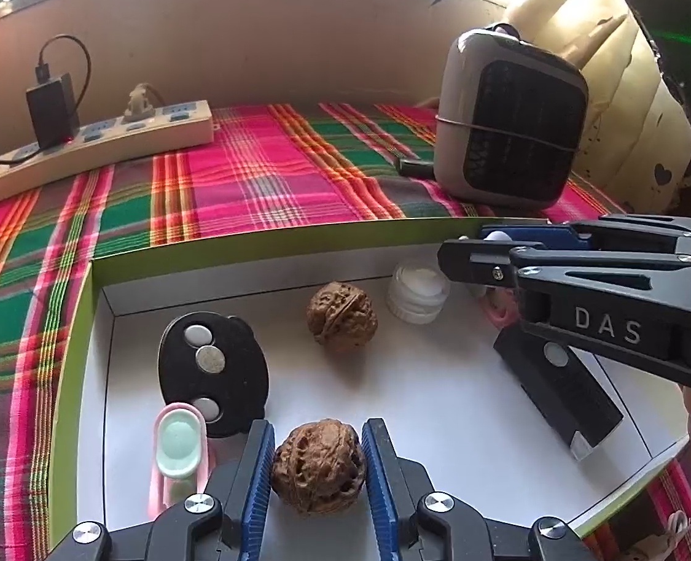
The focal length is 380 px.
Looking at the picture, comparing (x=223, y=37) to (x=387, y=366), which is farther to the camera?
(x=223, y=37)

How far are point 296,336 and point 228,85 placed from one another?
0.403 m

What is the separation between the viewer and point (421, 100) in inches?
20.15

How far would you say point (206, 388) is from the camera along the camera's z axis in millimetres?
111

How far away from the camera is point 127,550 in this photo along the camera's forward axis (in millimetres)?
54

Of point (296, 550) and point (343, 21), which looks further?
point (343, 21)

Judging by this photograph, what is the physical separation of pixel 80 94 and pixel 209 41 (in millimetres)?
173

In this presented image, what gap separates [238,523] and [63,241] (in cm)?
22.0

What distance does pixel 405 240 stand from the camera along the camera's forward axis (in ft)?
0.590

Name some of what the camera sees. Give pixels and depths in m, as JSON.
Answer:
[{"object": "black wedge-shaped block", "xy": [560, 389], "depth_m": 0.128}, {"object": "small white jar", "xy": [418, 291], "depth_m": 0.162}, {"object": "walnut", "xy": [318, 464], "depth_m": 0.092}, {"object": "pale green insert", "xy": [179, 457], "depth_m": 0.090}, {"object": "green-rimmed box", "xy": [70, 359], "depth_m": 0.097}]

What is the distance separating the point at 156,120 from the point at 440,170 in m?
0.249

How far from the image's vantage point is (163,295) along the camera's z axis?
0.154 meters

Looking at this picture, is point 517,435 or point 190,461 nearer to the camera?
point 190,461

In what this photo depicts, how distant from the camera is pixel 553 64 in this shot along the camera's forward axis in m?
0.204

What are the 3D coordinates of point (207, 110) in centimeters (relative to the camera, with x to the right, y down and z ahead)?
(-12.3, -16.3, 31.3)

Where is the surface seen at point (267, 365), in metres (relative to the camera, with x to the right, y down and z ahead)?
(-0.031, 0.033, 0.145)

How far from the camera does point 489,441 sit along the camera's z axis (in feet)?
0.429

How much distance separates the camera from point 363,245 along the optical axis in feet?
0.570
